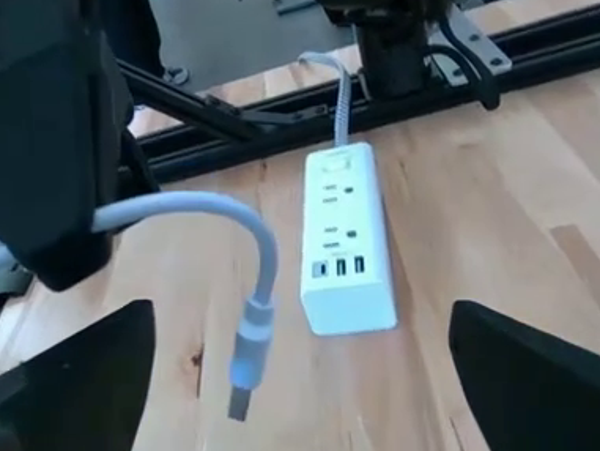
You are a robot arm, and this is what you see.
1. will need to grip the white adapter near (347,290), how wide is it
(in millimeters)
48
